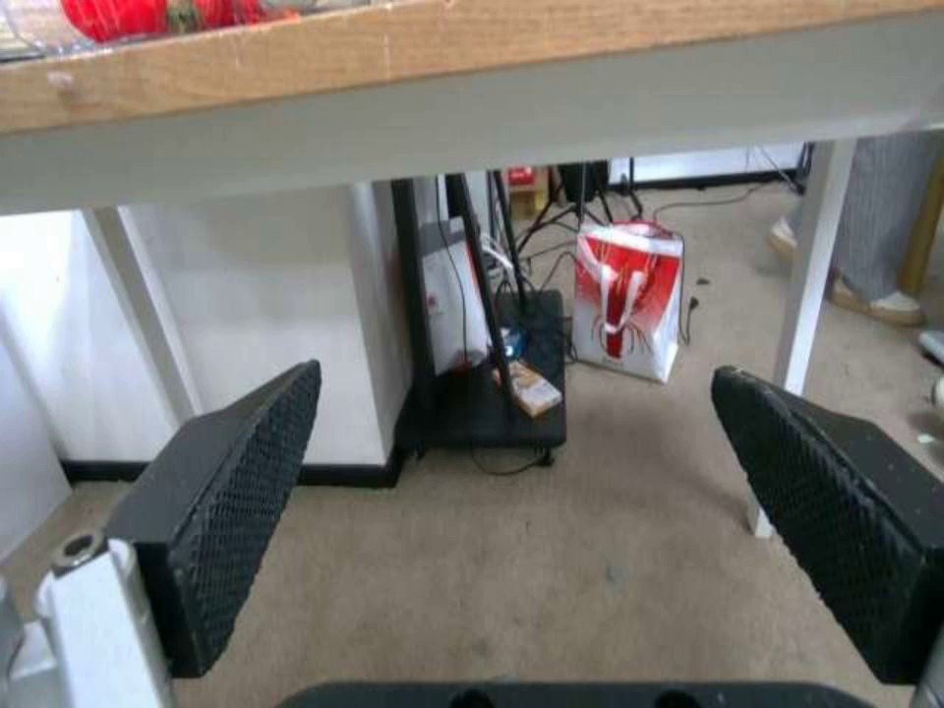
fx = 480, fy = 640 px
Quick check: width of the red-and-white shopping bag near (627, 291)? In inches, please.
Close to 10.9 in.
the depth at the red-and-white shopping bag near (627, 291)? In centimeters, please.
The camera is 126.7 cm from the red-and-white shopping bag near (627, 291).
